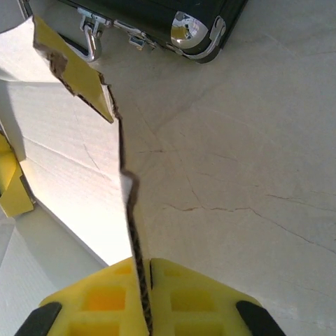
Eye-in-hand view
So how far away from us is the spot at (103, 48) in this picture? 24.6 cm
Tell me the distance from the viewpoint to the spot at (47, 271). 29.4 cm
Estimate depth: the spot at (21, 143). 21.9 cm
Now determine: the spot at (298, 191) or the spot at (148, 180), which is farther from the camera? The spot at (148, 180)
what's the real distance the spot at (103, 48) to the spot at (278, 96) 15.6 cm
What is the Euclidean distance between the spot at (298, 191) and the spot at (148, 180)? 11.5 cm
